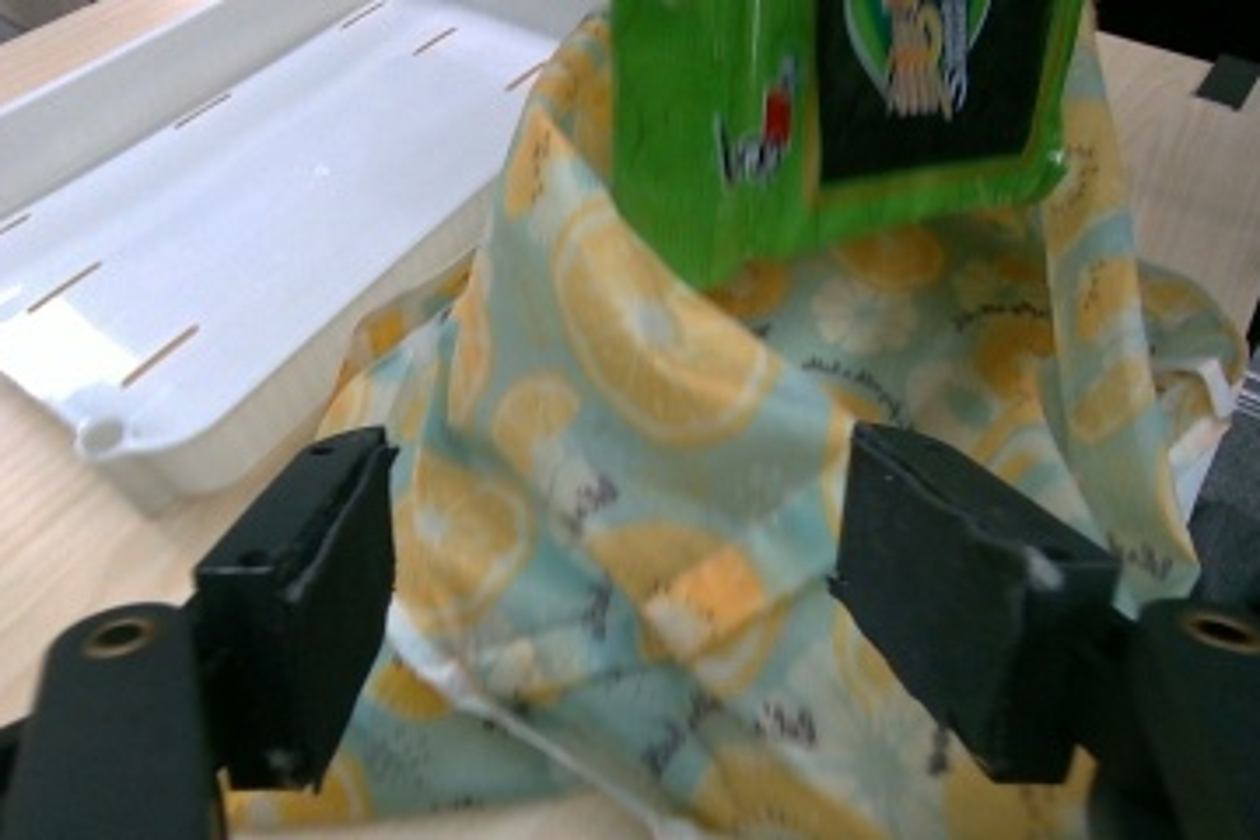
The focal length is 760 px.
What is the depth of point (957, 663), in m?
0.07
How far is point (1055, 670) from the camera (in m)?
0.07
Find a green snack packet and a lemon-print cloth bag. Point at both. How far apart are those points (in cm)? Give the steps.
Green snack packet: pixel (831, 120), depth ≈ 20.2 cm
Lemon-print cloth bag: pixel (628, 656), depth ≈ 16.3 cm
Difference across the image ≈ 14.3 cm
Depth difference = 20.2 - 16.3 = 3.9 cm
Straight-line distance = √(difference across the image² + depth difference²) = √(14.3² + 3.9²) = 14.8 cm
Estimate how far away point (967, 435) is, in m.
0.25
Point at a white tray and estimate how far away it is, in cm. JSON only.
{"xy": [148, 236], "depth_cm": 32.9}
